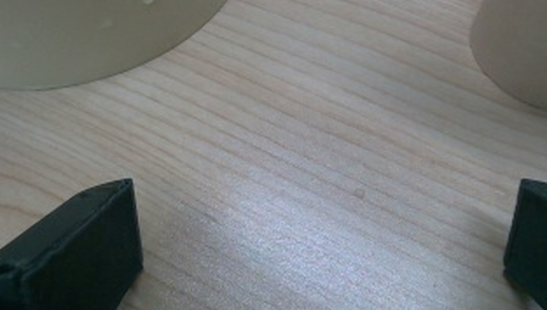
Of the bowl at <67, 11> and the spot at <124, 288>, the camera is farther from the bowl at <67, 11>.
Measured point to point, the spot at <364, 20> and the bowl at <67, 11> are 93 millimeters apart.
The spot at <346, 32> appears at a camera distance of 132 millimeters.
The image puts the spot at <366, 246> at a depth of 97 millimeters.
The range from the camera to the spot at <49, 13> is 99 millimeters.
The straight-line distance between the spot at <124, 288> and the spot at <470, 139> is 100 millimeters.
Of the spot at <364, 20> and the spot at <470, 139>, the one with the larger depth is the spot at <364, 20>.
The spot at <42, 107> sits 122 millimeters from the camera.
